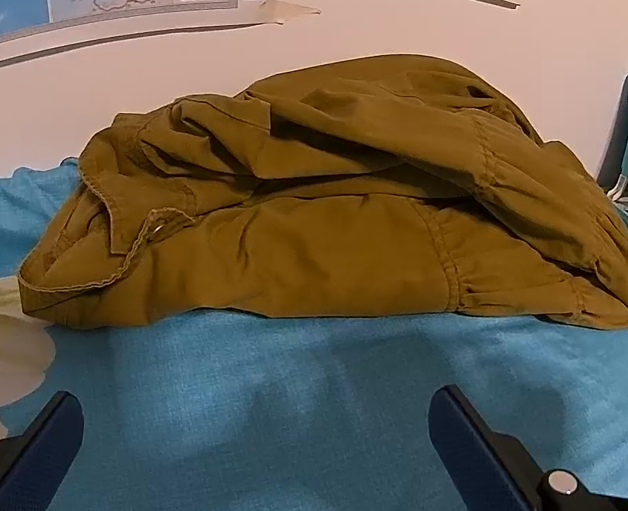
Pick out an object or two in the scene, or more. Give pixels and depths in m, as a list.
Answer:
- olive jacket [322, 204]: 0.212 m

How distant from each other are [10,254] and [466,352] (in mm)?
302

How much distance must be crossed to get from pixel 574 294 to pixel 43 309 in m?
0.295

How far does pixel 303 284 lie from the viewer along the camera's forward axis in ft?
0.672

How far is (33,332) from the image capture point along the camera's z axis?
0.207 metres

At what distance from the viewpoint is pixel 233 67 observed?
27.2 centimetres

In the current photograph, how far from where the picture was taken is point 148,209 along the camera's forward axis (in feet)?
0.661

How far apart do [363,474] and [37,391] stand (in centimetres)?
16.6

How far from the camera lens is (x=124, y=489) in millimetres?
148

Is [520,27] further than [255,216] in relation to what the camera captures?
Yes

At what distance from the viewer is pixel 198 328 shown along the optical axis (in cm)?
20.9

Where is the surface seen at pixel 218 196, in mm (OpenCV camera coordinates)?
(-48, -30, 215)

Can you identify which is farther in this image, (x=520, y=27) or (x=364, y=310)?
(x=520, y=27)

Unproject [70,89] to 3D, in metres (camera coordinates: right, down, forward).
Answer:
(-0.160, -0.115, 0.242)

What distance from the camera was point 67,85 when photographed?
240 millimetres

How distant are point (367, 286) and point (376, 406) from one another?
5.6 cm

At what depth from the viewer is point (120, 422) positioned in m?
0.171

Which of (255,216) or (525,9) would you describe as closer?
(255,216)
